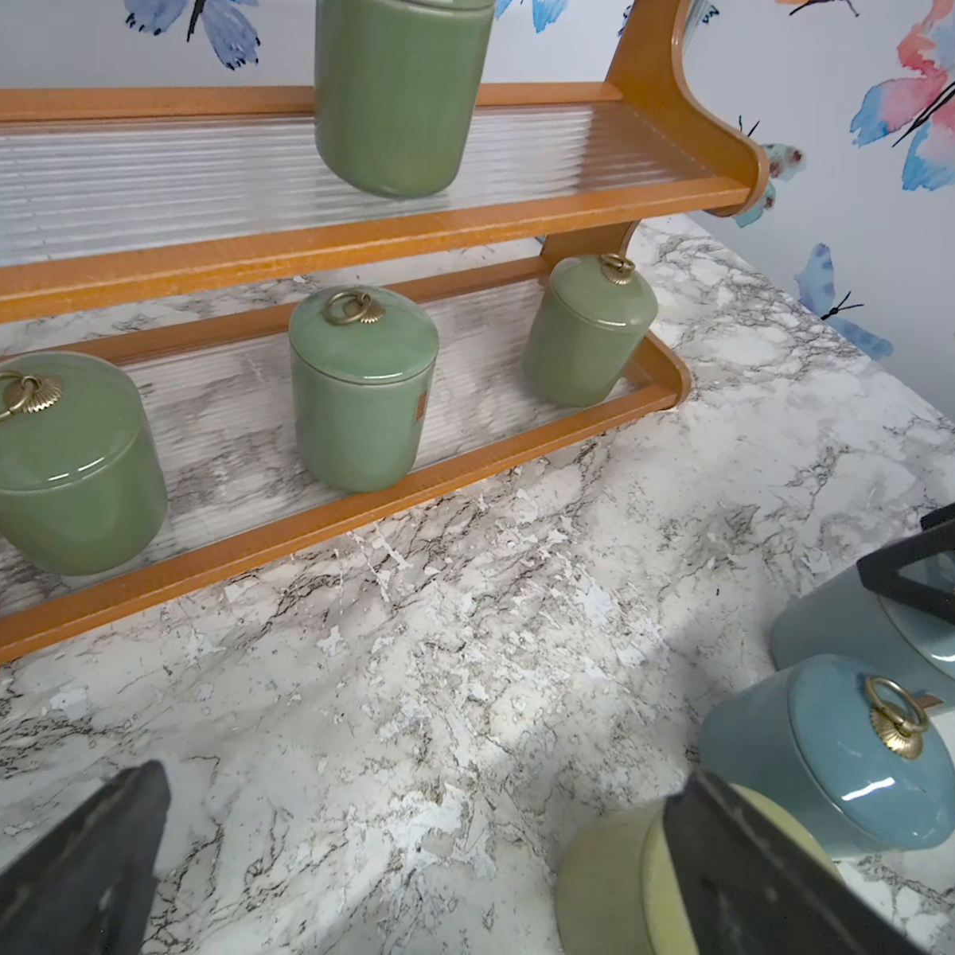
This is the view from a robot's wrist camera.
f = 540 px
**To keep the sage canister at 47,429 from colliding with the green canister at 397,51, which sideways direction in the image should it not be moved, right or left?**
right

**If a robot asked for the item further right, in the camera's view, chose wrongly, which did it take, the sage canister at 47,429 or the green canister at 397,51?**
the sage canister

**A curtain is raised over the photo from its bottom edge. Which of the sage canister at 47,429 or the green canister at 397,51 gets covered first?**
the sage canister

